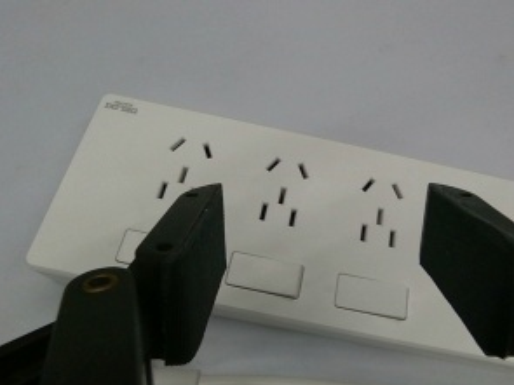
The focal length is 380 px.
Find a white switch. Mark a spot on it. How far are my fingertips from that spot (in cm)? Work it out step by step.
Where the fingertips would meet: at (332, 234), depth ≈ 11.4 cm
White switch: at (260, 274), depth ≈ 15.1 cm
Forward = object depth - fingertip depth = 15.1 - 11.4 = 3.7 cm
Right of the fingertips ≈ -2.5 cm
Down from the fingertips ≈ 1.8 cm
Distance = √(forward² + right² + down²) = √(3.7² + (-2.5)² + 1.8²) = 4.8 cm
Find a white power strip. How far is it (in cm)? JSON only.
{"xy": [326, 276], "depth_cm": 15.4}
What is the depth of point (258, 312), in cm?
14.6
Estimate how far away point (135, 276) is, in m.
0.07
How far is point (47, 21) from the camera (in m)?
0.22
